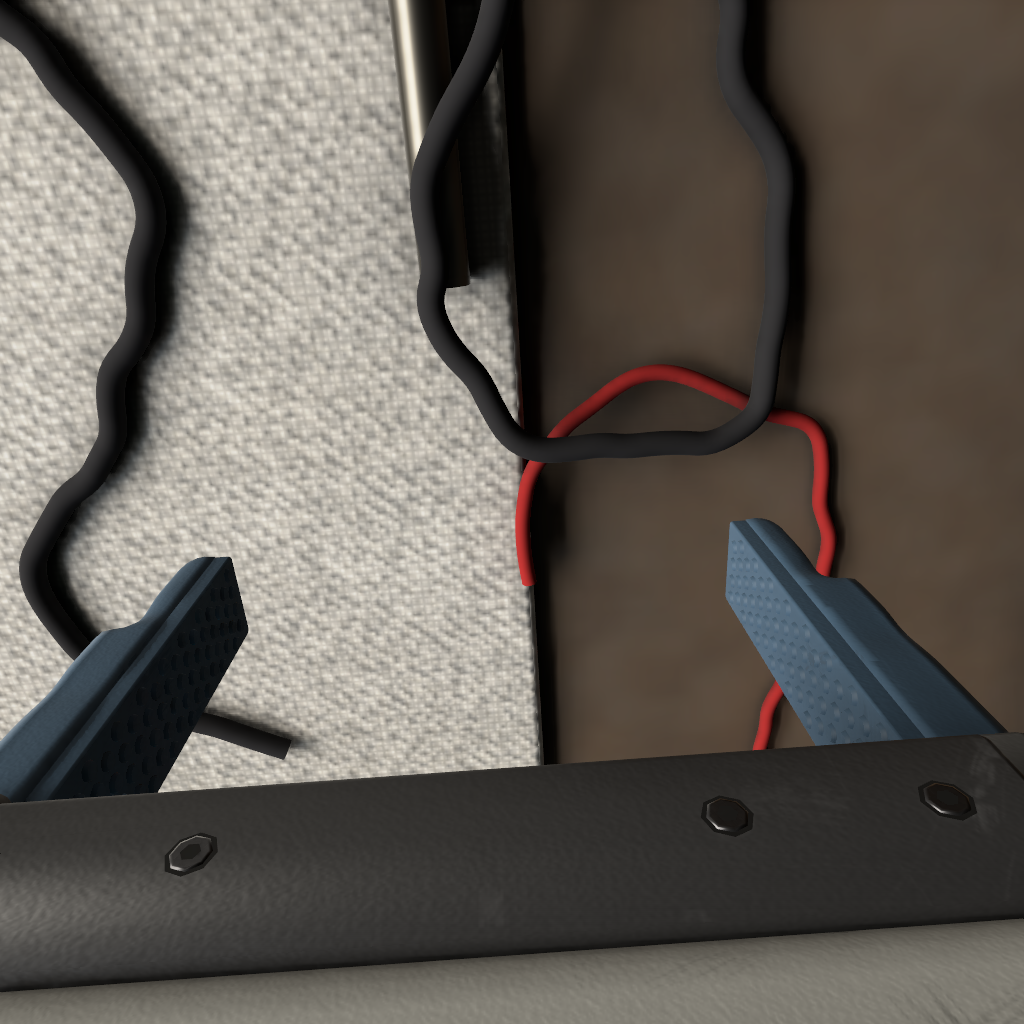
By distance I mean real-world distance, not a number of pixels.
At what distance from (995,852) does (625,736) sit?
1.347 feet

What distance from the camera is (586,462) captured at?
0.381 metres

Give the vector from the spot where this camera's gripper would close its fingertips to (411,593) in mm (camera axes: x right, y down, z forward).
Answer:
(-49, 30, 229)

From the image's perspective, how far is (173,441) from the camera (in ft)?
1.160

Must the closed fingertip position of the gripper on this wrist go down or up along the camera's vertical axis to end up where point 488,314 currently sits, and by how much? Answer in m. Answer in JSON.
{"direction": "up", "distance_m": 0.107}

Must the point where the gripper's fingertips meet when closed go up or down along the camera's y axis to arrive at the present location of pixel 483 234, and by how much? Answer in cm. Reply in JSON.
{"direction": "up", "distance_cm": 14.0}

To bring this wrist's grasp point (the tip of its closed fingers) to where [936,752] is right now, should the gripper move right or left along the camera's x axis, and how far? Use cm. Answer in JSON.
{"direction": "right", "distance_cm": 5.0}

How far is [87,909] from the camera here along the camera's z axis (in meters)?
0.062

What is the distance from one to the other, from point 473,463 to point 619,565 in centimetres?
10.6

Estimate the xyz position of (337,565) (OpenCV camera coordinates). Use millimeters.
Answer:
(-94, 29, 384)

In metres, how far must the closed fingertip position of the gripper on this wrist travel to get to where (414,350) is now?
0.204

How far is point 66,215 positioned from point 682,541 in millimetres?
337

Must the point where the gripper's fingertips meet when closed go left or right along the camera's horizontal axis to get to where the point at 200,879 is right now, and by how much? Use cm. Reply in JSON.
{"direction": "left", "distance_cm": 2.2}

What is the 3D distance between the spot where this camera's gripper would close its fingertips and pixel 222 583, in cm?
5.7

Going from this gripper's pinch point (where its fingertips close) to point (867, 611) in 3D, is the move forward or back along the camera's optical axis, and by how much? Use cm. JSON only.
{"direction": "back", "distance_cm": 4.3}

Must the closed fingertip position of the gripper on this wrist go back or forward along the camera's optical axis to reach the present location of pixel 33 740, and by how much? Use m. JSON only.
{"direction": "back", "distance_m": 0.060}

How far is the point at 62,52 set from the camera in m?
0.288

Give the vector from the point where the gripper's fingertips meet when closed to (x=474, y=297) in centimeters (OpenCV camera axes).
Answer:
(-1.1, -11.4, 16.9)

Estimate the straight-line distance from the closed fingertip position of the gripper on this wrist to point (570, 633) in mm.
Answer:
269

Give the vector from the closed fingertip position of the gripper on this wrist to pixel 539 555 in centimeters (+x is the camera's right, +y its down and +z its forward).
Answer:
(2.2, 1.0, 23.9)
